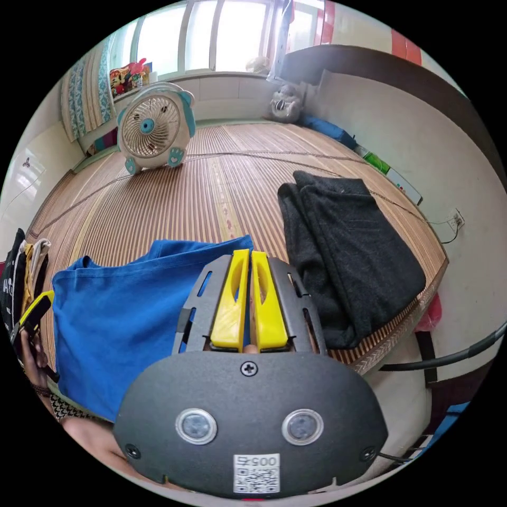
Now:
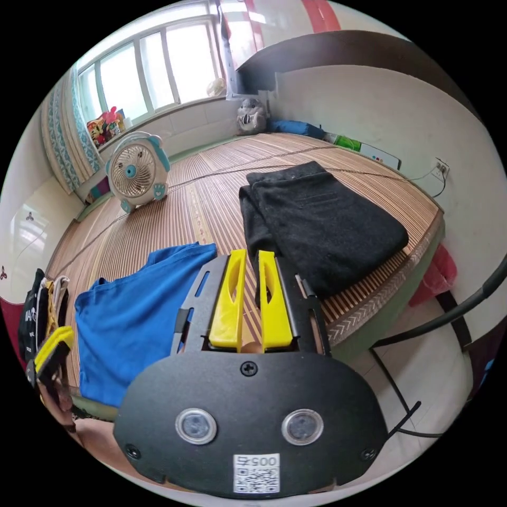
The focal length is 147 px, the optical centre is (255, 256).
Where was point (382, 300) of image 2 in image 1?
[395, 340]
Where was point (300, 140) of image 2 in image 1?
[333, 144]
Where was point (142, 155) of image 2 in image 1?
[167, 110]
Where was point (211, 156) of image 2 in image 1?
[237, 133]
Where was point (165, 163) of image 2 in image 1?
[190, 126]
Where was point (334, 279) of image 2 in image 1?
[376, 322]
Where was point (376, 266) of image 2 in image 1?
[401, 310]
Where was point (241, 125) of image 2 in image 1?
[272, 110]
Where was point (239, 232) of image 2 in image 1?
[278, 238]
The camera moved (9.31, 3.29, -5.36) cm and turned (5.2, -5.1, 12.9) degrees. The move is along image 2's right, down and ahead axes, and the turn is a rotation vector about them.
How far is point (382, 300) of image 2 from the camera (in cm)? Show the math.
Same point in image 1: (395, 340)
Lens distortion: too large to triangulate
Depth by eye ≈ 18.6 cm
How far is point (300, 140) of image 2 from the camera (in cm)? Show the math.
Same point in image 1: (333, 144)
Lens distortion: too large to triangulate
Depth by eye ≈ 76.6 cm
